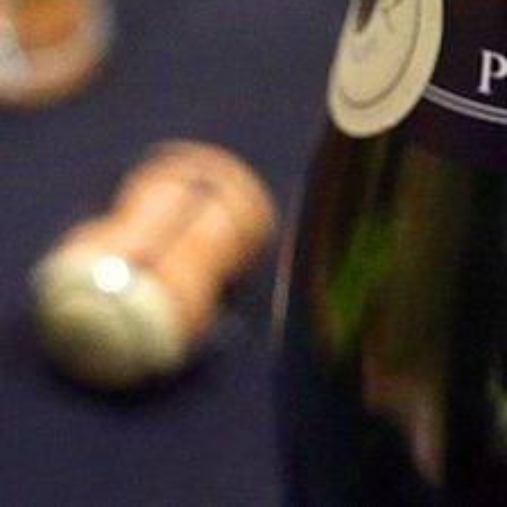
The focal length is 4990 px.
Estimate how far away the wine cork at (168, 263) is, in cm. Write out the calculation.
Endpoints: (58, 365), (254, 169)
True span ~ 4.4 cm
Span in the image = sqrt((254 - 58)**2 + (365 - 169)**2) = 277 px
Depth = focal length * true span / span in the image = 4990 * 4.4 / 277 = 79.3 cm
